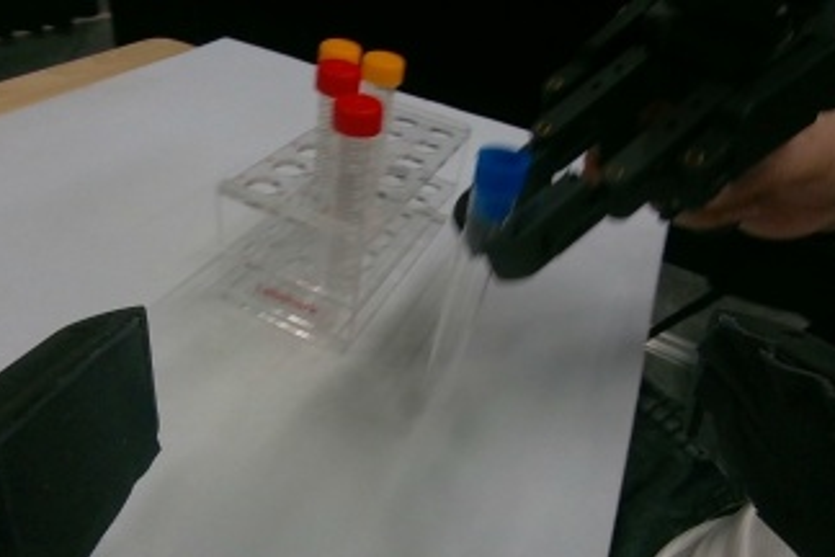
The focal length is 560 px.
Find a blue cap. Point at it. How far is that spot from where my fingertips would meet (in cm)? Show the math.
Where the fingertips would meet: pixel (416, 347), depth: about 11.4 cm
Blue cap: pixel (503, 161), depth: about 17.2 cm
Ahead = object depth - fingertip depth = 17.2 - 11.4 = 5.8 cm
Right of the fingertips: about 3.2 cm
Down from the fingertips: about -5.3 cm
Total distance = sqrt(ahead^2 + right^2 + down^2) = sqrt(5.8^2 + 3.2^2 + (-5.3)^2) = 8.5 cm
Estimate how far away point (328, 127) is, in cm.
25.8
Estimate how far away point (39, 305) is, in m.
0.292
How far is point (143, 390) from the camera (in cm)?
8.3
